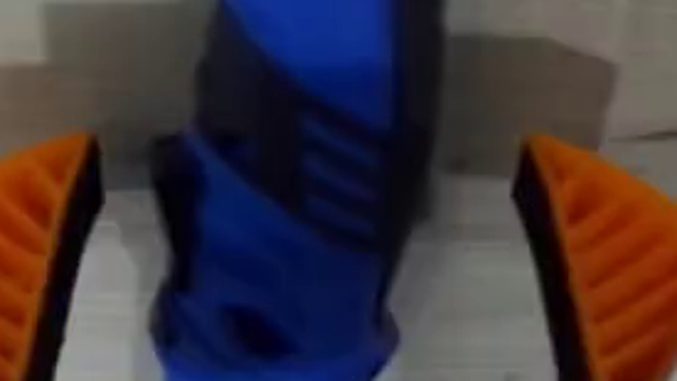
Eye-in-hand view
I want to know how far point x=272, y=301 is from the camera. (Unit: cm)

19.5 cm.

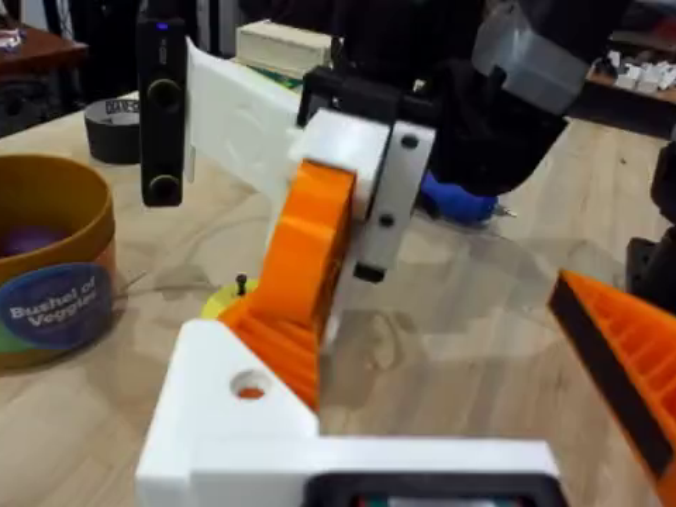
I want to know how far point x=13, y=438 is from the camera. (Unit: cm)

29.9 cm.

